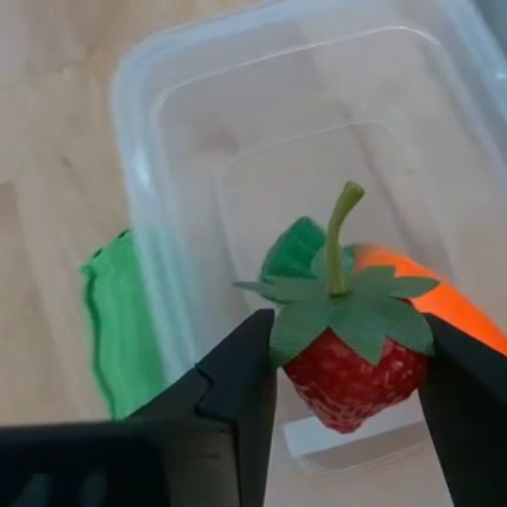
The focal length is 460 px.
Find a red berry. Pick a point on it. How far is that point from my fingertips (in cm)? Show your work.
Where the fingertips would meet: pixel (355, 337), depth ≈ 11.0 cm
Red berry: pixel (348, 387), depth ≈ 9.3 cm
Ahead = object depth - fingertip depth = 9.3 - 11.0 = -1.7 cm
Right of the fingertips ≈ -0.3 cm
Down from the fingertips ≈ 0.7 cm
Distance = √(ahead² + right² + down²) = √((-1.7)² + (-0.3)² + 0.7²) = 1.9 cm
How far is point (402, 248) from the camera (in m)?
0.179
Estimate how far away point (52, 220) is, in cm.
18.6
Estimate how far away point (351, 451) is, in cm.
16.5
